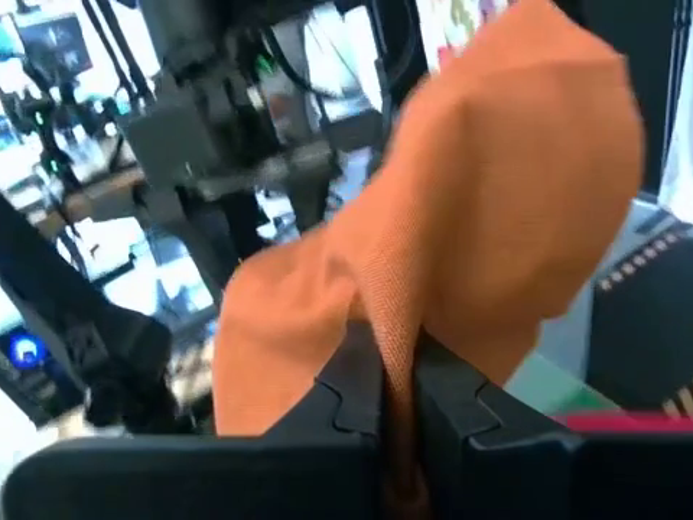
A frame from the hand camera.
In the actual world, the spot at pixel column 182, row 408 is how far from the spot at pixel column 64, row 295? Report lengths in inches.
6.4 inches
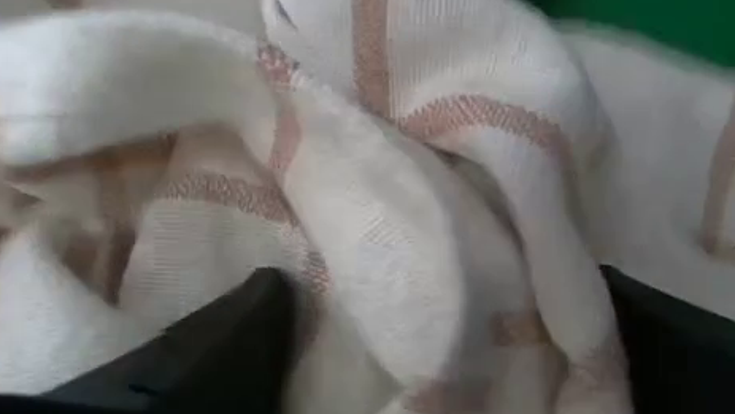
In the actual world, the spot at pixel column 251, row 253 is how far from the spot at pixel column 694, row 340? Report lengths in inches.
3.0 inches
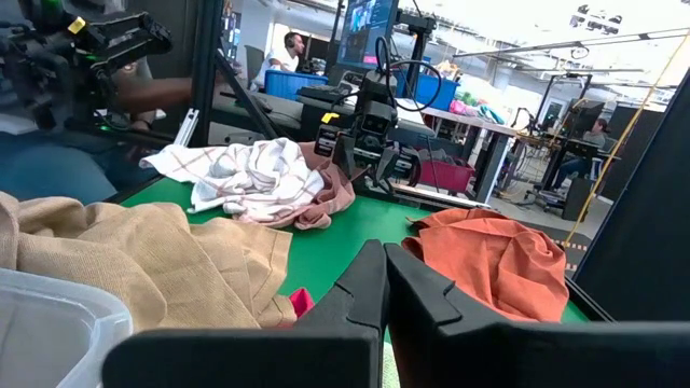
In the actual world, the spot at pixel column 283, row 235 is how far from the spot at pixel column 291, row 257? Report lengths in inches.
6.9 inches
